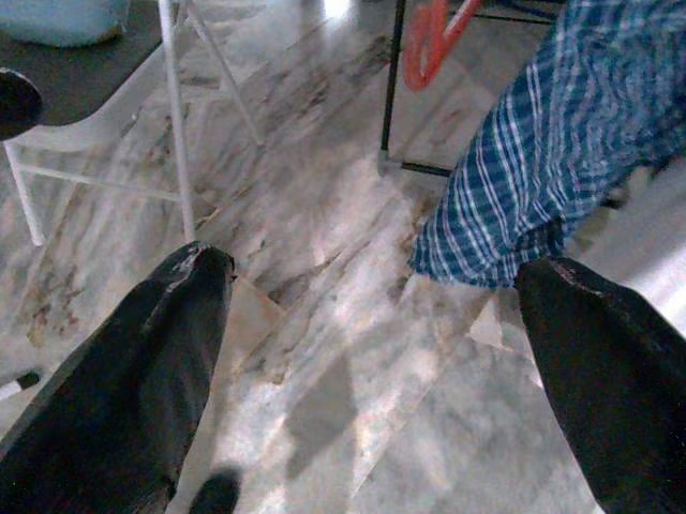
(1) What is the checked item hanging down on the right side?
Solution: A piece of cloth
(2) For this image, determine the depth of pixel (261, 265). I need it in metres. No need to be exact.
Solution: 0.91m
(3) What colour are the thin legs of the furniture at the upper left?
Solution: White
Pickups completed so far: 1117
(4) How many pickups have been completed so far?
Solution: 1117 pickups
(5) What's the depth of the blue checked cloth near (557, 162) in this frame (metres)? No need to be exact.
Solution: 0.32m
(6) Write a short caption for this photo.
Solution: Gripper above a marble-patterned floor
